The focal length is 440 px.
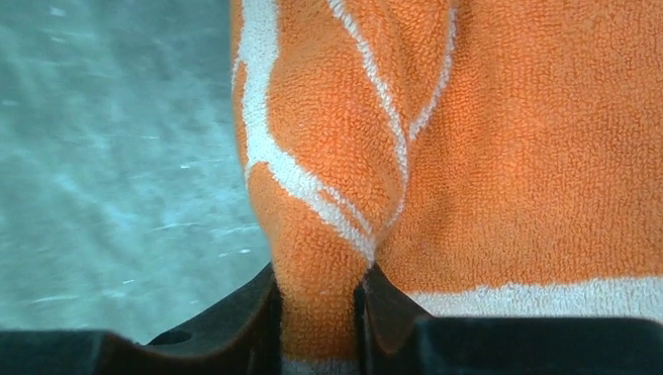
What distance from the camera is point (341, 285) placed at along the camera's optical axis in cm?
10.0

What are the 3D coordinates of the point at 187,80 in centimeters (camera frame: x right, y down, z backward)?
(-5.6, -4.2, -17.5)

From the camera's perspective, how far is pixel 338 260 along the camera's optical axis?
0.332 ft

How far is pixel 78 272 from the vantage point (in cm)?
19.0

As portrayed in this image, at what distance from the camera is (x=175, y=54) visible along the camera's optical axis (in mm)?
175

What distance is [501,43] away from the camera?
128 millimetres

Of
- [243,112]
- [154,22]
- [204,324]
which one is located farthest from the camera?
[154,22]

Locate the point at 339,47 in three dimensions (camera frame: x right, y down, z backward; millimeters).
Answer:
(2, -36, -116)

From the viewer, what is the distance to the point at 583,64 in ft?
0.409

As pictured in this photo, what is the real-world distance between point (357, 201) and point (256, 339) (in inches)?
1.74

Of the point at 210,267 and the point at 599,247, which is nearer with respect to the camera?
the point at 599,247

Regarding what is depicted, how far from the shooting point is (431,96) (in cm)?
12.8

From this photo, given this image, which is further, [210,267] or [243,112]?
[210,267]

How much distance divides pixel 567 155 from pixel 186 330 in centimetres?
11.2

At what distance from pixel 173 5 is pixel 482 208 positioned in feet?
0.454

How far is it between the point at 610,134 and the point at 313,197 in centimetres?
8.9

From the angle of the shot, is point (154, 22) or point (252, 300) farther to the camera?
point (154, 22)

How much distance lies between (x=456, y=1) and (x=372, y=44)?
0.111 feet

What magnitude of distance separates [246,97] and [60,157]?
0.370 feet

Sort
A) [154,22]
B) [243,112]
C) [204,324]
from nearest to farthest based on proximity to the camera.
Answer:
[204,324]
[243,112]
[154,22]

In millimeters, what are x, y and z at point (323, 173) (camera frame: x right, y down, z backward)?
(-2, -3, -105)

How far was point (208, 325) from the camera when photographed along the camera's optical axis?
79 millimetres

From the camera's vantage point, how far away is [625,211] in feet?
0.407
